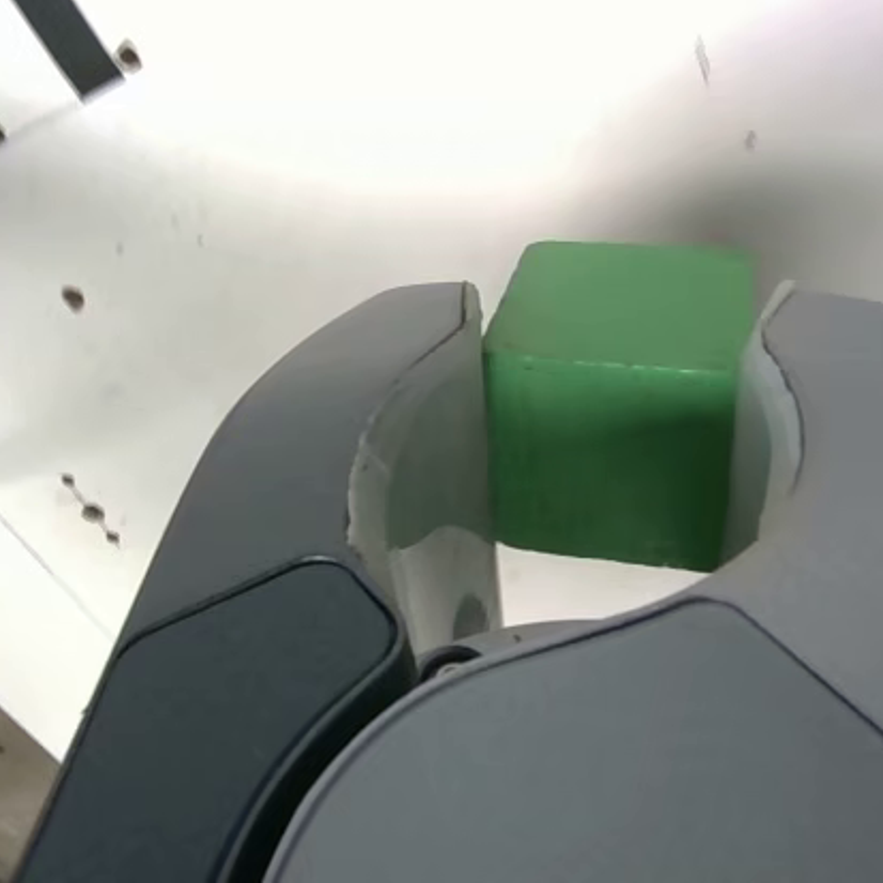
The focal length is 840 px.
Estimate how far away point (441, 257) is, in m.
0.31
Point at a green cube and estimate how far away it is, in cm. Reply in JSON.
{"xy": [627, 486], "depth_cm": 12.0}
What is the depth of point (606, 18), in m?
0.26
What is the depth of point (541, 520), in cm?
12.7
